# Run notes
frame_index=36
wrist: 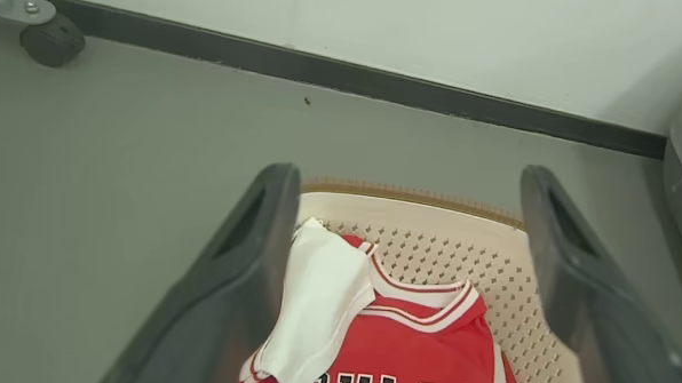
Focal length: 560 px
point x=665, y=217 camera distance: 75.5cm
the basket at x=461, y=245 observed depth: 52.4cm
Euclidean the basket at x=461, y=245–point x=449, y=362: 10.9cm
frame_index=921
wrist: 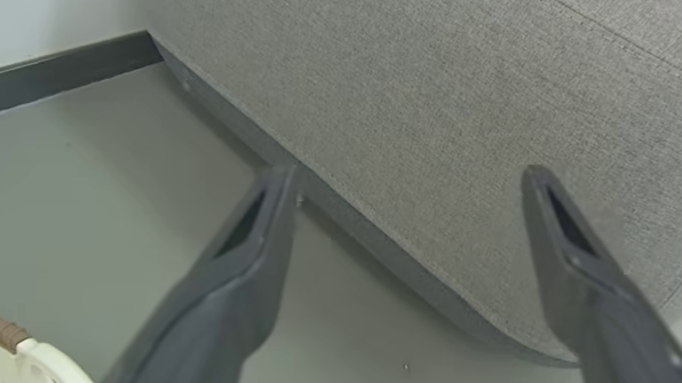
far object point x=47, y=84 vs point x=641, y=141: point x=47, y=84
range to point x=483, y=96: 32.8cm
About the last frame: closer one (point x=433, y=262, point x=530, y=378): point x=433, y=262
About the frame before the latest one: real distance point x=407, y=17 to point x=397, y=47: 4.6cm
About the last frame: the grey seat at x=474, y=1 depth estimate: 32.0cm
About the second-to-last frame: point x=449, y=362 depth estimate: 47.9cm
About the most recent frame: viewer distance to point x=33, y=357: 29.5cm
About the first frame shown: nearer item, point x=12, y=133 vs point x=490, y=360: point x=490, y=360
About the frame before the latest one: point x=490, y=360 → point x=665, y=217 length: 42.9cm
